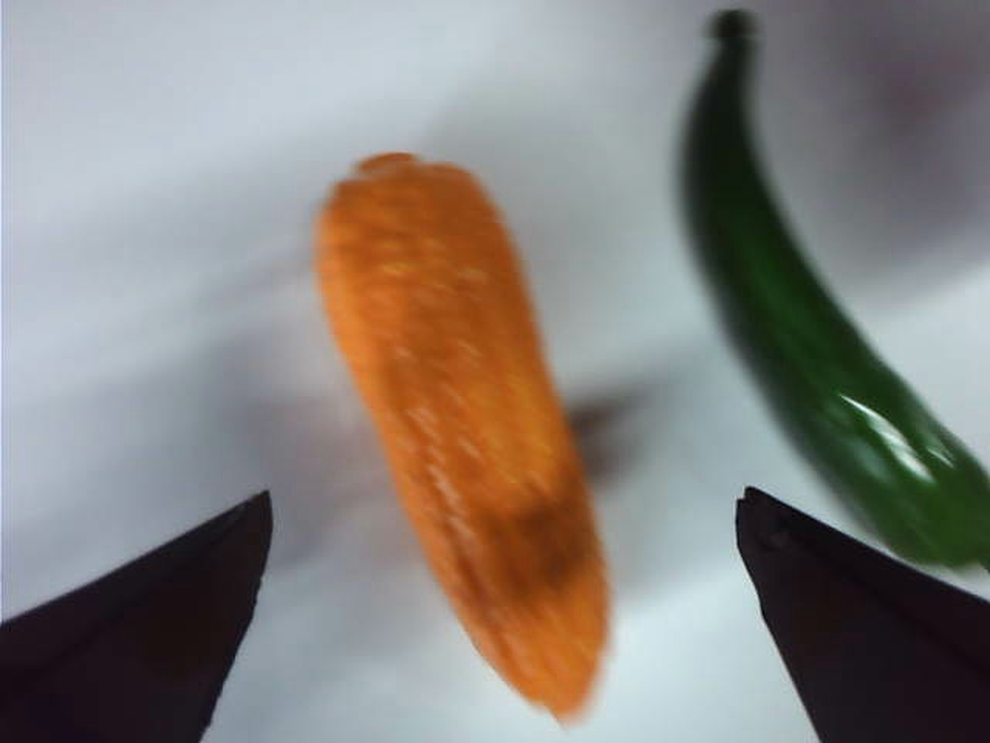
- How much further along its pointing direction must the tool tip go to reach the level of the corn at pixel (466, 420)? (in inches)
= 0.7
